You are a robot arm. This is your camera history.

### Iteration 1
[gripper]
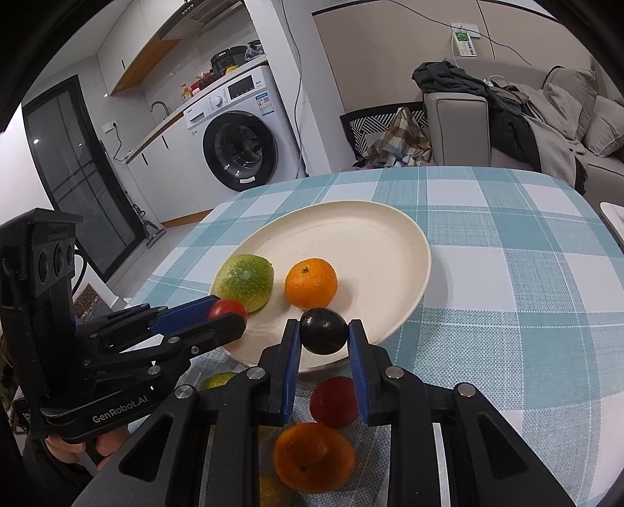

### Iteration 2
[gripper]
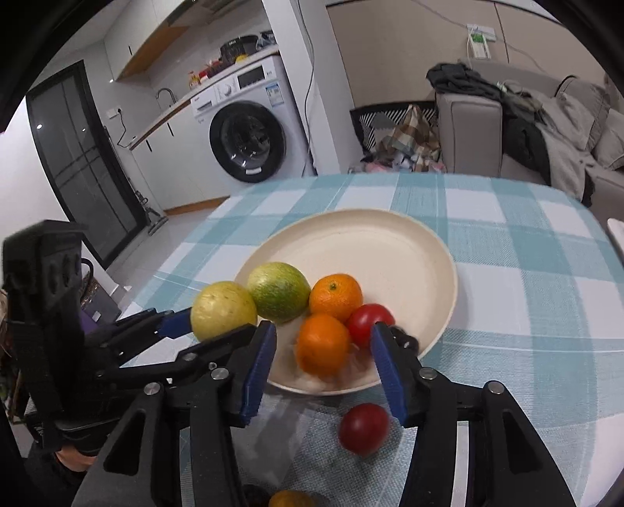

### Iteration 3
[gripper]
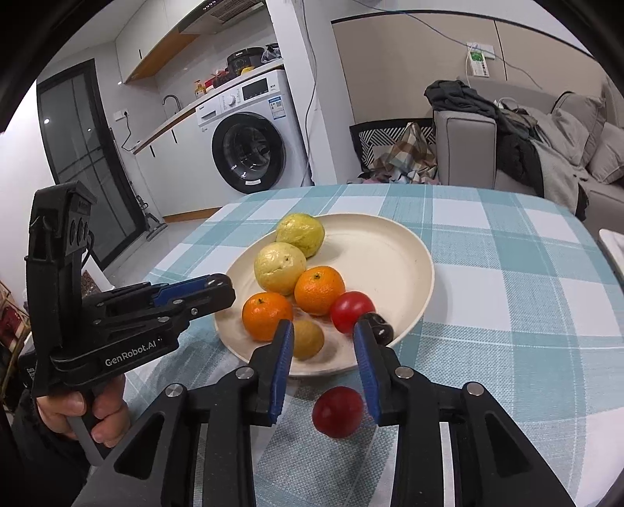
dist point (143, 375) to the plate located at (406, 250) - 0.301 m.
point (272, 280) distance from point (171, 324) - 0.094 m.
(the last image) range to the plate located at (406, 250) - 0.219 m.
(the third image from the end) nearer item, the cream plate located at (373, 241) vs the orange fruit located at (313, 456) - The orange fruit.
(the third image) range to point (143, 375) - 0.180 m.
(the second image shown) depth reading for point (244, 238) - 0.331 m.
